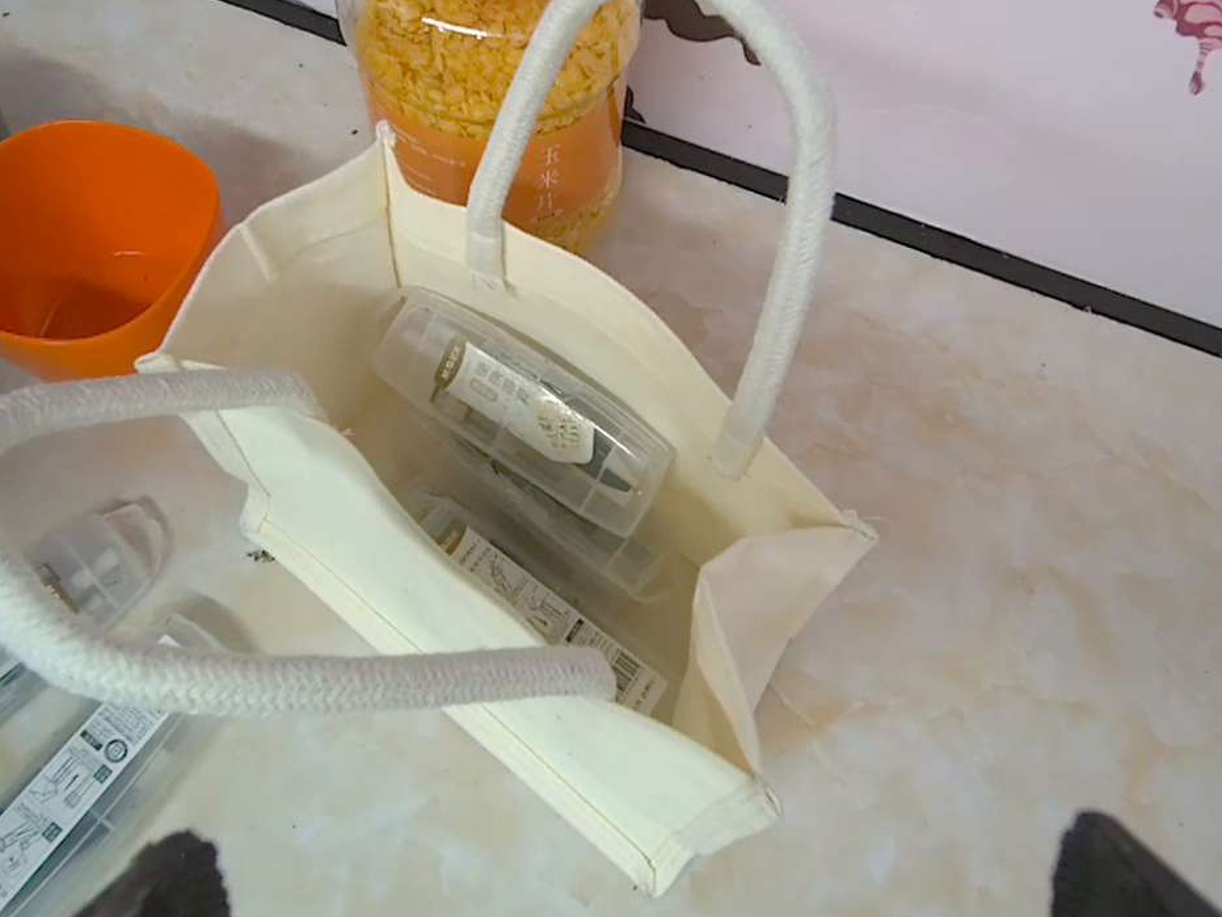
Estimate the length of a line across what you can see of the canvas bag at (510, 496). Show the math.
Real size ≈ 24.5 cm
Edges: (289, 193), (755, 831)
Apparent size = √((755 − 289)² + (831 − 193)²) = 790 px
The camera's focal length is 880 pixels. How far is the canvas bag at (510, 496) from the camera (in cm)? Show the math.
Distance from the camera = focal length × real size / apparent size = 880 × 24.5 / 790 = 27.3 cm
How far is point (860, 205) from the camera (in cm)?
57.0
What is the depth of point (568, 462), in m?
0.36
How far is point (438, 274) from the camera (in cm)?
35.2
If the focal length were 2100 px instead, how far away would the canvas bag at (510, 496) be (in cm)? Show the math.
Distance from the camera = focal length × real size / apparent size = 2100 × 24.5 / 790 = 65.1 cm
